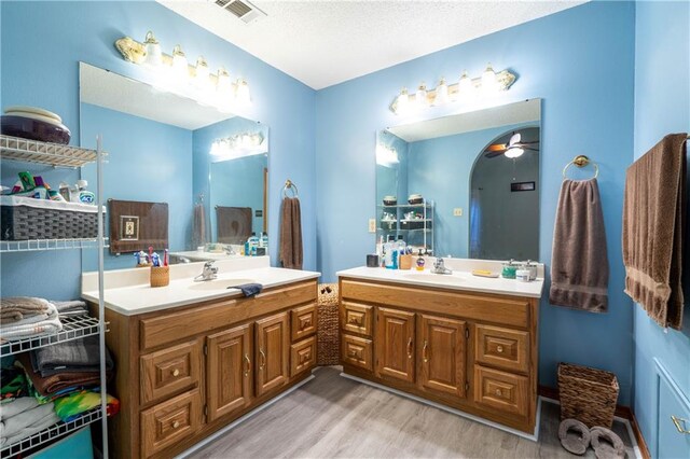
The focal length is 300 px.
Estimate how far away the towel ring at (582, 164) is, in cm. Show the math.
Edge pixels: (562, 170), (598, 169)
Physical span ≈ 23.4 cm
Span in pixels = √((598 − 562)² + (170 − 169)²) = 36 px
Distance from the camera = focal length × physical span / span in pixels = 300 × 23.4 / 36 = 195.0 cm
